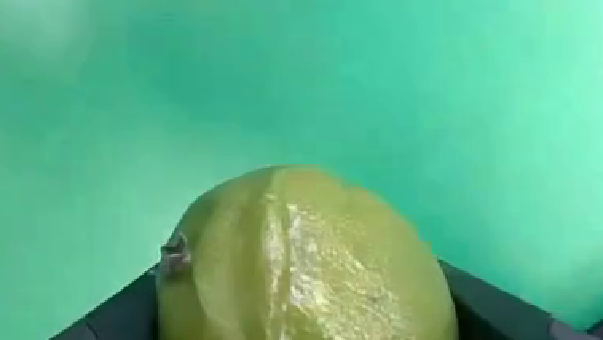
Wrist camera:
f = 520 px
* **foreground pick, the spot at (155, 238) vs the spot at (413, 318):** the spot at (413, 318)
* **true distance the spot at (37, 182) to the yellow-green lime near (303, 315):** 143mm
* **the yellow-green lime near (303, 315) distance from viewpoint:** 67mm
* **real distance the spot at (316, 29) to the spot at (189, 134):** 60mm
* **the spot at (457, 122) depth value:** 220mm
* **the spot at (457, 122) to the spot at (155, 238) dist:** 131mm
